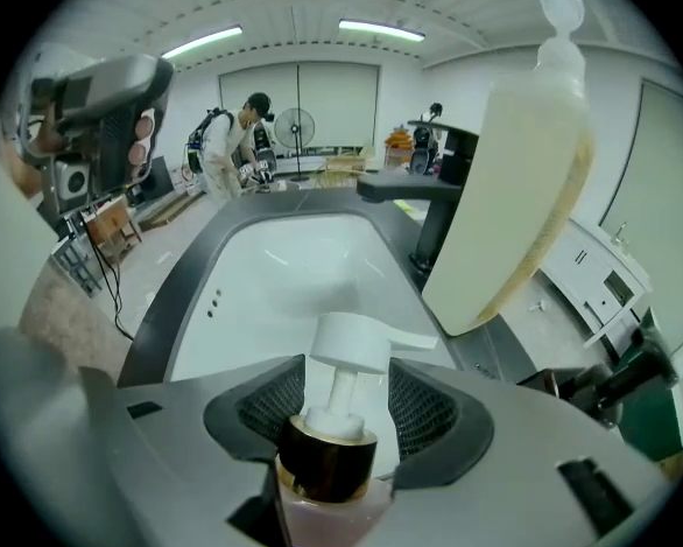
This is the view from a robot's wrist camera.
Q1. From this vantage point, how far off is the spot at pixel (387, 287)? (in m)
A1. ~0.246 metres.

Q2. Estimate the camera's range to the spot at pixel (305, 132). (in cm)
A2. ~326.0 centimetres.

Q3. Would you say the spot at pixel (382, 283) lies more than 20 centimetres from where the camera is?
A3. Yes.

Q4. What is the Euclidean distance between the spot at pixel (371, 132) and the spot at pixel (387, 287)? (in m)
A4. ~4.853 metres.

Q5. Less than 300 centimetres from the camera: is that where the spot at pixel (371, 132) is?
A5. No.

